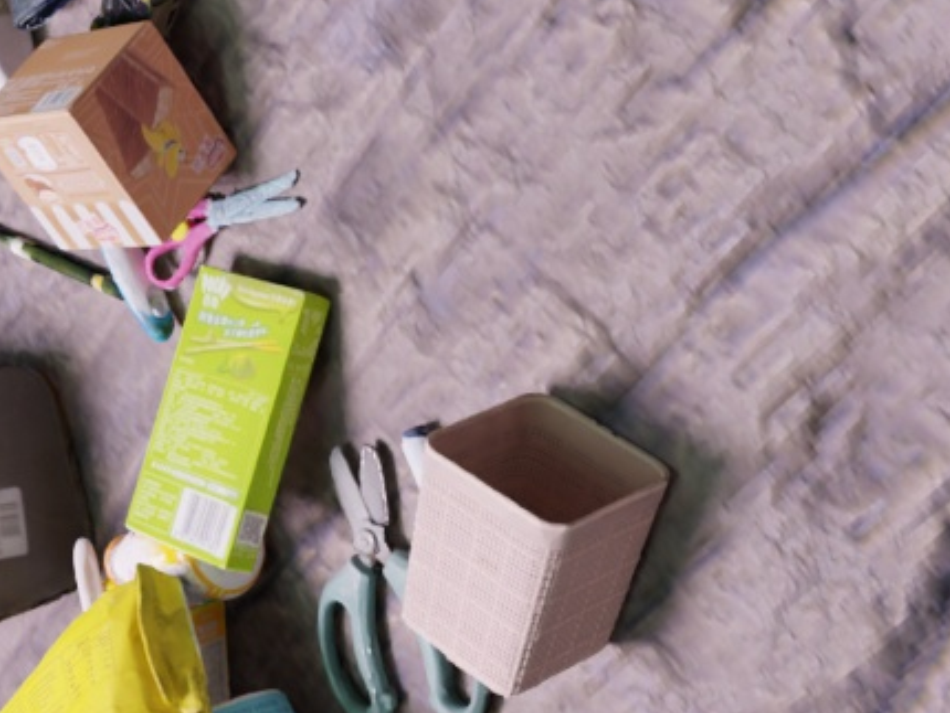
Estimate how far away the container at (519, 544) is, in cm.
97.7
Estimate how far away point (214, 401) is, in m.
1.108
